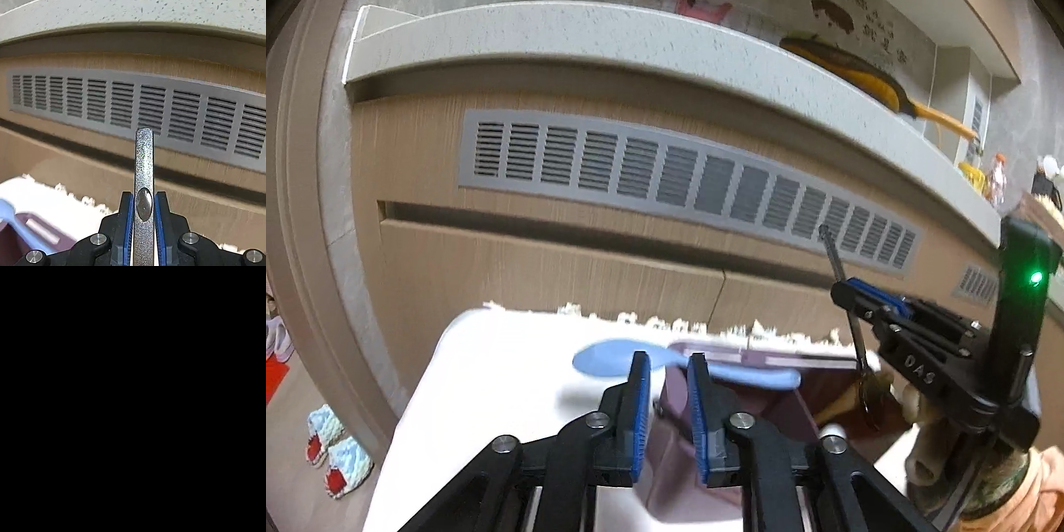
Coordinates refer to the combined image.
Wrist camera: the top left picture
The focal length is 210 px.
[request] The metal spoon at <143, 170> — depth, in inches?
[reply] about 4.5 inches
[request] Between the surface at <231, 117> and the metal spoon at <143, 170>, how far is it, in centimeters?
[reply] about 12.7 centimeters
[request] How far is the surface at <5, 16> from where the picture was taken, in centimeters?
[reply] about 26.9 centimeters
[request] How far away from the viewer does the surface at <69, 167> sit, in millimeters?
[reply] about 326 millimeters
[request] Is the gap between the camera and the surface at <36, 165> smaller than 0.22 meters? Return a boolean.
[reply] false
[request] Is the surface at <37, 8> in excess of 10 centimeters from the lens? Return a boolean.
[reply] true
